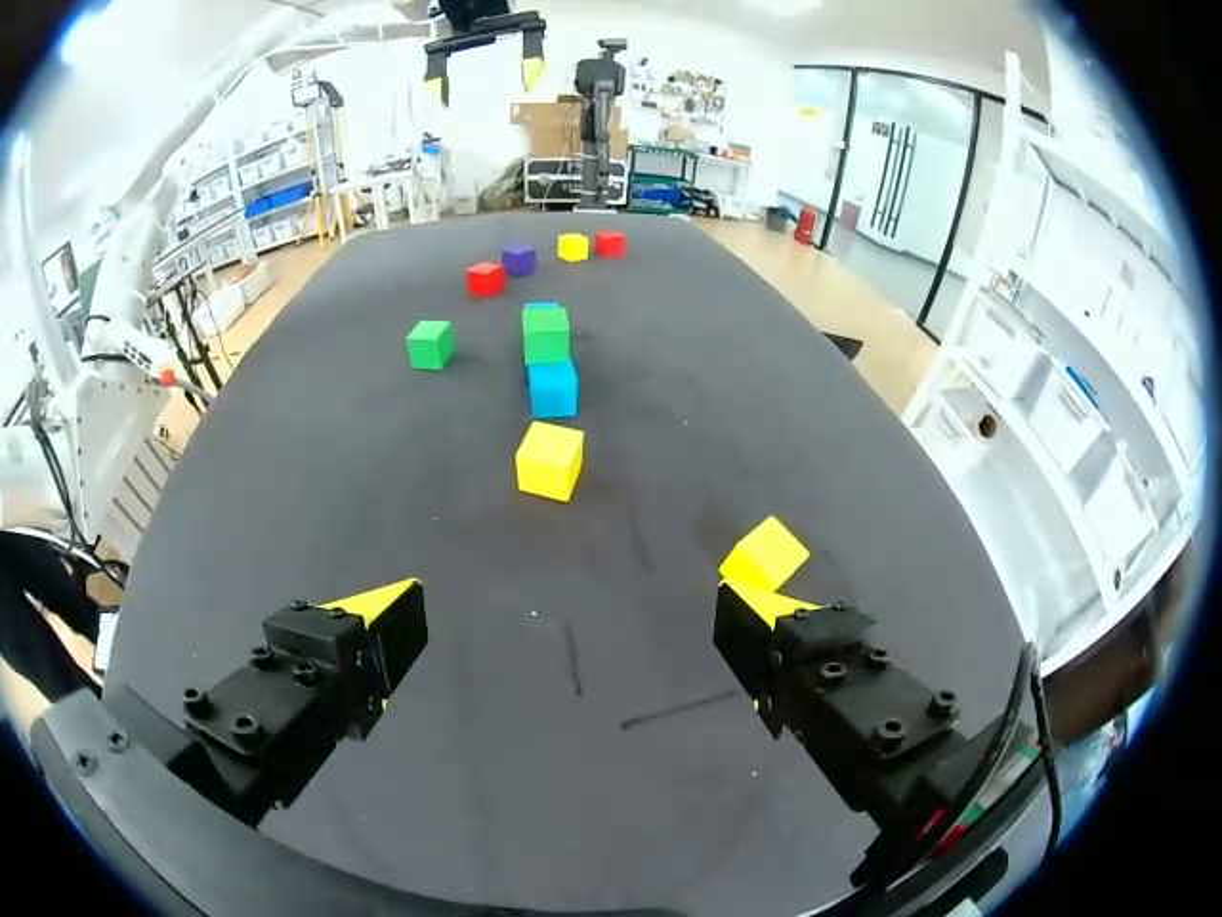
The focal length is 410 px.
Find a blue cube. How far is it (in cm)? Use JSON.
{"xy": [554, 383], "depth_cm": 26.2}
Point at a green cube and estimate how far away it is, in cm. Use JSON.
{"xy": [430, 342], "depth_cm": 29.6}
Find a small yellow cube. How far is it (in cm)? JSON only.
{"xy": [569, 247], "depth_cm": 48.8}
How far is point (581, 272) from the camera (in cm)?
47.1
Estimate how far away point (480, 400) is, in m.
0.29
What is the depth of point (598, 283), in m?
0.45
